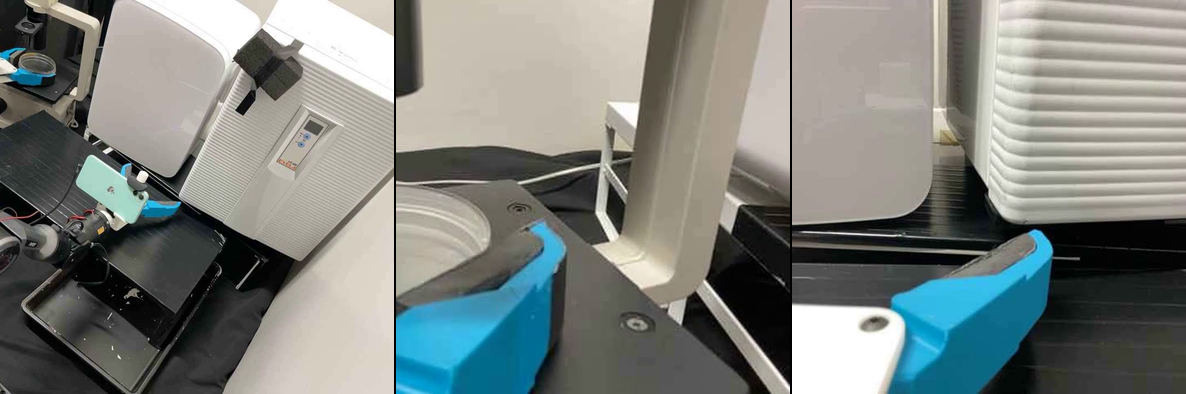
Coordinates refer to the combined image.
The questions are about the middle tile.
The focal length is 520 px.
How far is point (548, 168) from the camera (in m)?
0.735
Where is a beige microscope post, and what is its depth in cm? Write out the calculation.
Pixel: (678, 108)
Endpoints: (642, 92), (743, 113)
Span in the image = √((743 − 642)² + (113 − 92)²) = 103 px
True span ≈ 4.1 cm
Depth = focal length × true span / span in the image = 520 × 4.1 / 103 = 20.7 cm
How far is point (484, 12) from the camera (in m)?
0.784
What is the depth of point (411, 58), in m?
0.145
